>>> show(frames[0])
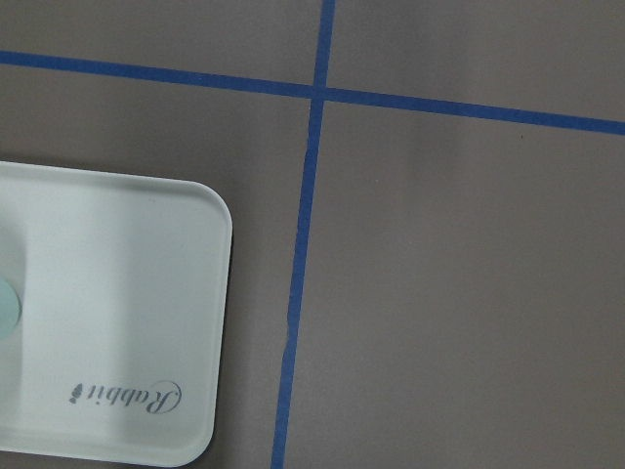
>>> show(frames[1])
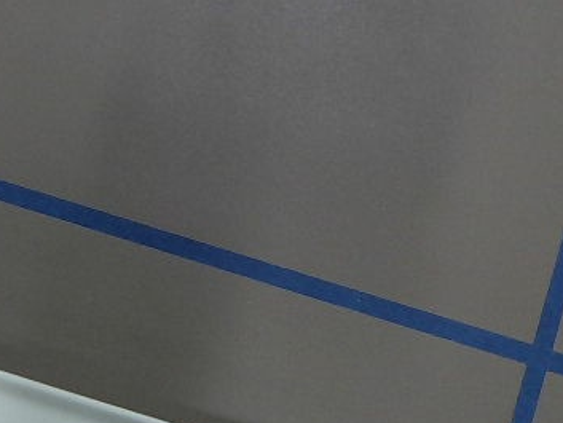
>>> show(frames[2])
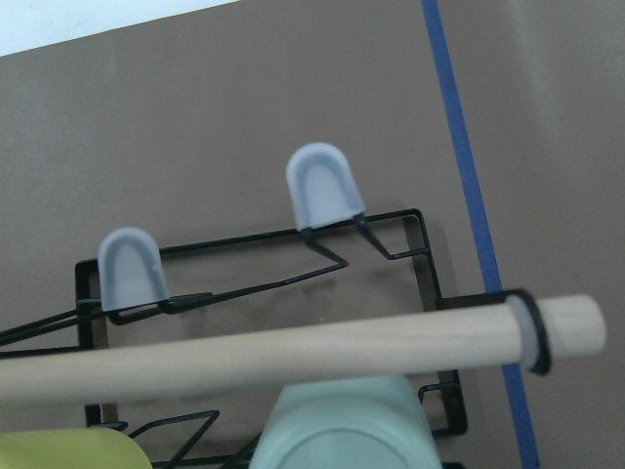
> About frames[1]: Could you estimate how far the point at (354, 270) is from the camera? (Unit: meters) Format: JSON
{"result_m": 0.371}
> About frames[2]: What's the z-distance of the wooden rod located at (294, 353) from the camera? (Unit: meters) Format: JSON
{"result_m": 0.109}
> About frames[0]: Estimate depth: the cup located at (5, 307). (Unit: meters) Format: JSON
{"result_m": 0.363}
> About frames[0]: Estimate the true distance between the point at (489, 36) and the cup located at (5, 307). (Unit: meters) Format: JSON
{"result_m": 0.442}
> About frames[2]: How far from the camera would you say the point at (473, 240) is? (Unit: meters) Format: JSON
{"result_m": 0.283}
